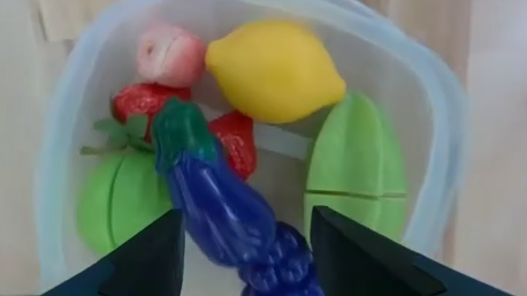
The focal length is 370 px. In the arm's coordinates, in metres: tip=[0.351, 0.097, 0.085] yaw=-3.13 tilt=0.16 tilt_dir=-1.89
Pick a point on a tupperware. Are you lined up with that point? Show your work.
Tupperware: at (438, 144)
Spot straight below the gripper: (233, 191)
Gap right in the image ≈ 0.089 m
Gap up in the image ≈ 0.016 m
Image right, in the arm's axes = (cos(yaw), sin(yaw)) = (cos(-3.13), sin(-3.13)) = (-1.000, -0.012)
Image up, in the arm's axes = (-sin(yaw), cos(yaw)) = (0.012, -1.000)
Move = gap right · image right + gap up · image up = 0.089 · (-1.000, -0.012) + 0.016 · (0.012, -1.000) = (-0.089, -0.017) m
Goal = tip + move = (0.351, 0.097) + (-0.089, -0.017) = (0.262, 0.080) m
Length of the move = √((-0.089)² + (-0.017)²) = 0.091 m
Lined up (within 0.02 m)? 0.091 ≥ 0.02, so no
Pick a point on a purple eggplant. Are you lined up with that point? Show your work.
Purple eggplant: at (226, 207)
Spot straight below the gripper: (233, 191)
Gap right in the image ≈ -0.003 m
Gap up in the image ≈ -0.005 m
Image right, in the arm's axes = (cos(yaw), sin(yaw)) = (cos(-3.13), sin(-3.13)) = (-1.000, -0.012)
Image up, in the arm's axes = (-sin(yaw), cos(yaw)) = (0.012, -1.000)
Move = gap right · image right + gap up · image up = -0.003 · (-1.000, -0.012) + (-0.005) · (0.012, -1.000) = (0.003, 0.005) m
Goal = tip + move = (0.351, 0.097) + (0.003, 0.005) = (0.354, 0.102) m
Length of the move = √(0.003² + 0.005²) = 0.006 m
Lined up (within 0.02 m)? 0.006 < 0.02, so yes
